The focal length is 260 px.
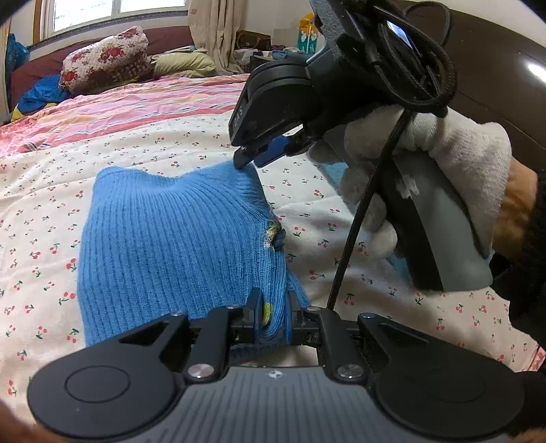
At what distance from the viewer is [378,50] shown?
76 millimetres

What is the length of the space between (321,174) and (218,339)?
358mm

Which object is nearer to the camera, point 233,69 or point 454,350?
point 454,350

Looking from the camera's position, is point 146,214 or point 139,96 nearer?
point 146,214

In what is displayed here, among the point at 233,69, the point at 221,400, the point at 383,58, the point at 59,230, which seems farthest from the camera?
the point at 233,69

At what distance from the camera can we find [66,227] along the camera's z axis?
23.7cm

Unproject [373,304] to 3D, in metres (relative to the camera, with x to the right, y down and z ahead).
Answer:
(0.095, 0.065, 0.228)

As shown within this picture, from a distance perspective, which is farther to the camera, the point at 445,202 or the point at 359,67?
the point at 445,202

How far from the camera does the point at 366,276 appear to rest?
24.8cm

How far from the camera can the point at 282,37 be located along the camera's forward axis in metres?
1.691

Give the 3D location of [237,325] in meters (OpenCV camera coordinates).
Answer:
(-0.015, 0.036, 0.097)

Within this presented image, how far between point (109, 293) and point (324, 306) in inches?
6.94

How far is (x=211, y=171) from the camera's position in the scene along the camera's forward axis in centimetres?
24.8

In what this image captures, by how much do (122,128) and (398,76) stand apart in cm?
58.6

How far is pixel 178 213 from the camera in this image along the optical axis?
19.0cm

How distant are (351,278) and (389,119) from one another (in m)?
0.175

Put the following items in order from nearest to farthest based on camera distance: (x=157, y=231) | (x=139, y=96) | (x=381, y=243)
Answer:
(x=381, y=243) → (x=157, y=231) → (x=139, y=96)

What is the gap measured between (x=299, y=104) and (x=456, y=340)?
265 millimetres

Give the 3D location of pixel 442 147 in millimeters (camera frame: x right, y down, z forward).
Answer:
(74, -40, 90)

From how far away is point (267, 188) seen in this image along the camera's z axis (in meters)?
0.343

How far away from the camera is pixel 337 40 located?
77mm

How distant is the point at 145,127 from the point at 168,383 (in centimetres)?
57.0

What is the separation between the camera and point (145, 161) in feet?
1.204
